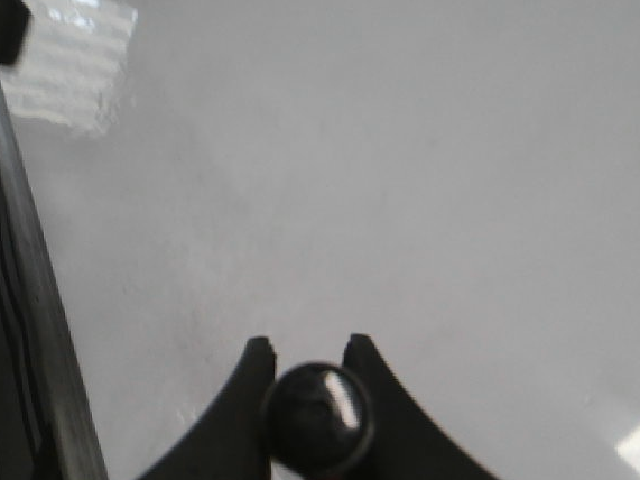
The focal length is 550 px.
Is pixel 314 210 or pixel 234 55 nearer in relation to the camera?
pixel 314 210

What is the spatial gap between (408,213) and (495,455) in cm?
13.7

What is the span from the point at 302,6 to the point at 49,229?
272 mm

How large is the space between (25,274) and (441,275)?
0.267 meters

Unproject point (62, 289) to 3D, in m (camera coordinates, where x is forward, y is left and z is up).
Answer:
(0.352, 0.165, -0.032)

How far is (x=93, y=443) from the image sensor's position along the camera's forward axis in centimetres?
28.1

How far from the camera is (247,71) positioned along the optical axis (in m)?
0.440

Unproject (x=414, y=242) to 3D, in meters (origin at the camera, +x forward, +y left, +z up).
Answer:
(0.308, -0.053, -0.002)

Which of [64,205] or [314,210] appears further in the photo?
[64,205]

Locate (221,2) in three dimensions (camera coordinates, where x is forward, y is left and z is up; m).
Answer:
(0.507, 0.092, 0.220)

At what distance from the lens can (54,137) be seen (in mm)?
458

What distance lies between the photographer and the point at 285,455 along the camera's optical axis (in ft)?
0.263

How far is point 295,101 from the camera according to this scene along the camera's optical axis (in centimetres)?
40.4

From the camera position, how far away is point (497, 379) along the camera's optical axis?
0.256 meters

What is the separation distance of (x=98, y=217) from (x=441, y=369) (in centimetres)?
25.8

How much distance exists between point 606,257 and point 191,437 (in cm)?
25.2

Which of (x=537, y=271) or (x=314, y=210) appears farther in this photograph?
(x=314, y=210)

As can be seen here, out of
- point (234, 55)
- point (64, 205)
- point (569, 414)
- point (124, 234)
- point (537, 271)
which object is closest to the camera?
point (569, 414)

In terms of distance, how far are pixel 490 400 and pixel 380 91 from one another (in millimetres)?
224

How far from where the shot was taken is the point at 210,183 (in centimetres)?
37.8

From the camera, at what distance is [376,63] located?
401mm

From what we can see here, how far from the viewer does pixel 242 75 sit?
44.0 centimetres

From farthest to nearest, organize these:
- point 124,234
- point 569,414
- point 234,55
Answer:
point 234,55 → point 124,234 → point 569,414
